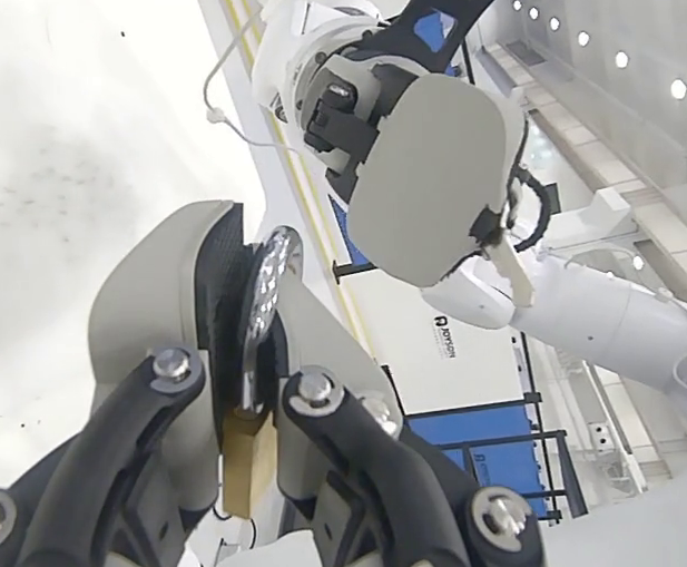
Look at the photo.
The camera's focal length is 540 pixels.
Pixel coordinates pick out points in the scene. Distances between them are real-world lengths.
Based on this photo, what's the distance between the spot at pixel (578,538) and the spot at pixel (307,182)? 330.3 cm.
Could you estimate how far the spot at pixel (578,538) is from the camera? 43.4 cm.
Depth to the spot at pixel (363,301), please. 407.8 cm.
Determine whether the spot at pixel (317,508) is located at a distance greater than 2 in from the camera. Yes.
